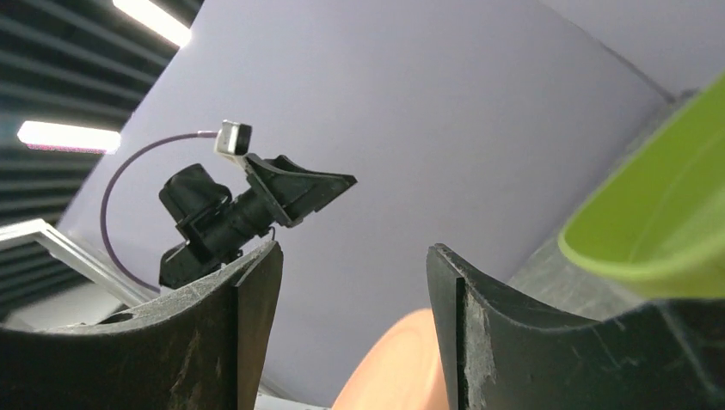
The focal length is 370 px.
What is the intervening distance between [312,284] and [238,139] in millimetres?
468

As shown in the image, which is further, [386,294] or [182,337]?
[386,294]

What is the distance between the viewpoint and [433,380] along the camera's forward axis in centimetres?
23.9

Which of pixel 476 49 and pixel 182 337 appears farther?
pixel 476 49

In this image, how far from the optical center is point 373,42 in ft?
2.464

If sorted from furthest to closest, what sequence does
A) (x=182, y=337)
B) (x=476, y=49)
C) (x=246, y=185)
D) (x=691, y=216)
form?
(x=246, y=185)
(x=476, y=49)
(x=691, y=216)
(x=182, y=337)

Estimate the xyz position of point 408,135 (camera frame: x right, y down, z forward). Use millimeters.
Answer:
(97, -145, 773)

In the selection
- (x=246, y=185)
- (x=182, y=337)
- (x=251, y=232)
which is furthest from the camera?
(x=246, y=185)

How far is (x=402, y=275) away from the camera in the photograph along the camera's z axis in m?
0.821

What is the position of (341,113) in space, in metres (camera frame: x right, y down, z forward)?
(-0.043, -0.193, 0.781)

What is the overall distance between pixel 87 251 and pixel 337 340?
0.574 metres

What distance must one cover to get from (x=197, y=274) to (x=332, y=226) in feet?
1.175

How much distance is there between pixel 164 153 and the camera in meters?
0.798

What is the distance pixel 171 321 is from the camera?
0.068 m

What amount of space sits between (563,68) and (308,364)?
844 millimetres

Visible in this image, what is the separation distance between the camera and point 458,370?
0.308ft

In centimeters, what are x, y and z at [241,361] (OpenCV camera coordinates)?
(-3.2, 4.1, 9.9)

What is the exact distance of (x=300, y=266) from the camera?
844mm

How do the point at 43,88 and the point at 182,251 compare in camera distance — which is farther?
the point at 43,88

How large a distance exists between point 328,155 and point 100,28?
6.914ft

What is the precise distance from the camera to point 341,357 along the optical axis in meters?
0.868

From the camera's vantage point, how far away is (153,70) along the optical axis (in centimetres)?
237.7

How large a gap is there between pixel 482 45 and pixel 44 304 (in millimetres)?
2520
